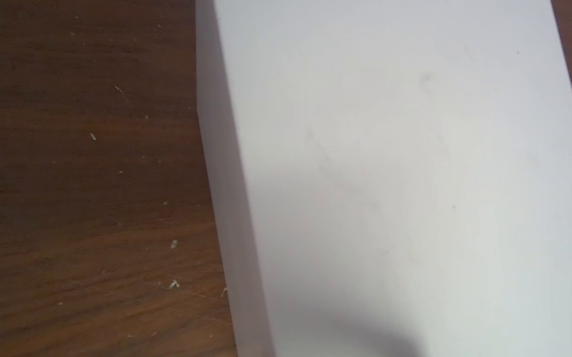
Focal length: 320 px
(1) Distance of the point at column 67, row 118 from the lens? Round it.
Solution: 21 cm.
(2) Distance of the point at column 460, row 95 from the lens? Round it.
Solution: 11 cm.
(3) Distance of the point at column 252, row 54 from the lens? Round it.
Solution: 9 cm.
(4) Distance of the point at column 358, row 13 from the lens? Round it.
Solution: 10 cm.
